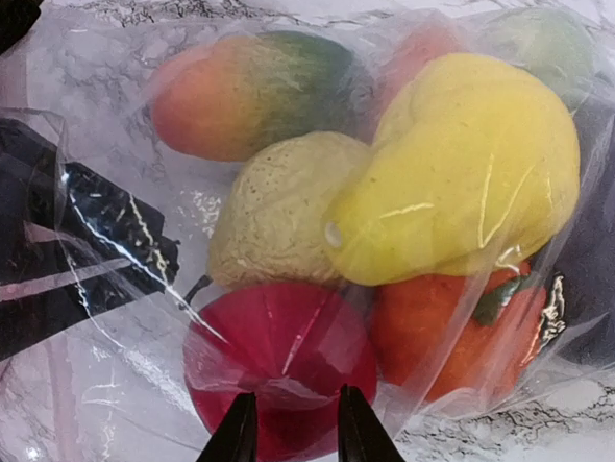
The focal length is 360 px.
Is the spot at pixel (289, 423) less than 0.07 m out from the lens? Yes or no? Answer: No
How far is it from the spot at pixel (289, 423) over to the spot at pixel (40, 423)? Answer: 0.224 m
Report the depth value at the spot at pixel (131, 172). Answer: 0.222 m
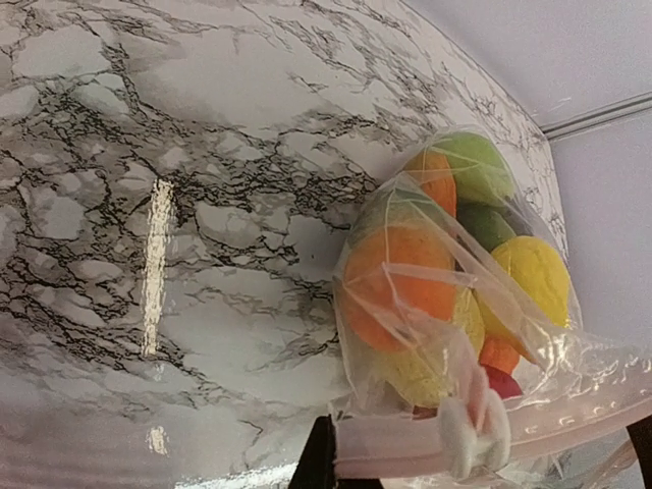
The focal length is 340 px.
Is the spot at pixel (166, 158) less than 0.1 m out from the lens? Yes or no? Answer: No
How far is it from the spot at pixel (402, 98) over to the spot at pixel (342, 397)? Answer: 0.271 m
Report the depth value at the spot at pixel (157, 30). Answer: 0.167 m
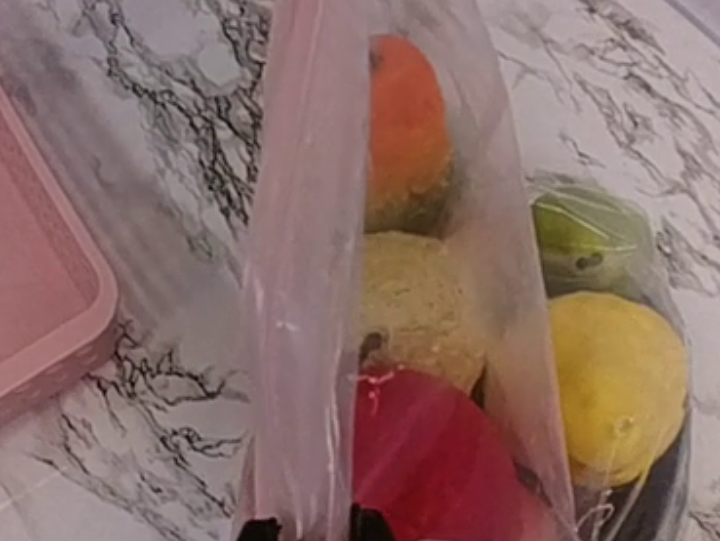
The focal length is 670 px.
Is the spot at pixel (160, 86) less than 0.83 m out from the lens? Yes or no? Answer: Yes
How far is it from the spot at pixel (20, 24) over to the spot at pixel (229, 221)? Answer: 0.189 m
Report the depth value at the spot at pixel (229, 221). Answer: 0.334 m
